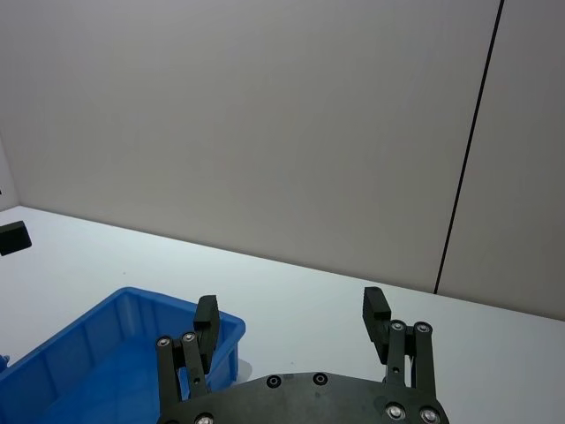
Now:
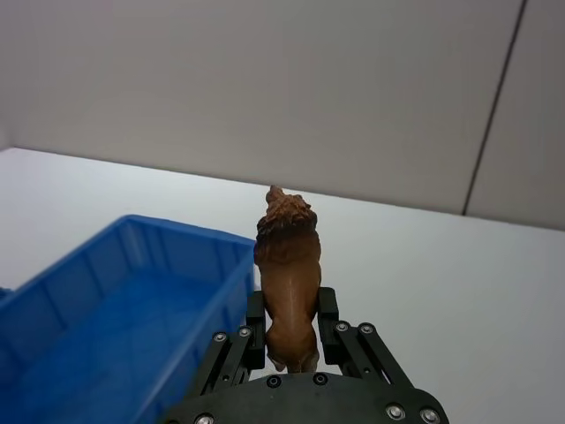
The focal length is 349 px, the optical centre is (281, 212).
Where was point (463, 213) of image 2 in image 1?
[435, 292]
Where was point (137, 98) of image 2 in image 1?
[141, 171]
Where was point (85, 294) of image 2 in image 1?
[79, 364]
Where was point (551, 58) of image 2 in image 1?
[499, 165]
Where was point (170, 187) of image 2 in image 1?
[165, 254]
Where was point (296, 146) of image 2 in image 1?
[283, 222]
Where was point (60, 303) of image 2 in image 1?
[55, 373]
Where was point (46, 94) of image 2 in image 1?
[57, 162]
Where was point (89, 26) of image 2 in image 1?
[105, 109]
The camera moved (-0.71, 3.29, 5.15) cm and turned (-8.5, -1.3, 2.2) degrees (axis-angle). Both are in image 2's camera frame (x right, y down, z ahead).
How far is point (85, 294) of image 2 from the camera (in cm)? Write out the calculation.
Match in image 1: (79, 364)
Lens distortion: small
Without the rotation = (79, 364) rotated by (8.5, 1.3, -2.2) degrees = (104, 311)
Disparity in x = 104 - 85 = 19 px
Pixels from centre = 104 - 281 = -177 px
Depth = (focal length * move right - pixels from centre * move ahead) / disparity = (349 * (-0.71) - (-177) * 5.15) / 19 = (-247.79 - (-911.55)) / 19 = 663.76 / 19 = 34.9 cm
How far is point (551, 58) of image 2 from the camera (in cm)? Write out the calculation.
Match in image 1: (499, 165)
Lens distortion: small
Without the rotation = (499, 165) rotated by (8.5, 1.3, -2.2) degrees = (515, 101)
Disparity in y = 101 - 58 = 43 px
Pixels from centre = 101 - 212 = -111 px
Depth = (focal length * move down - pixels from centre * move ahead) / disparity = (349 * 3.29 - (-111) * 5.15) / 43 = (1148.21 - (-571.65)) / 43 = 1719.86 / 43 = 40.0 cm
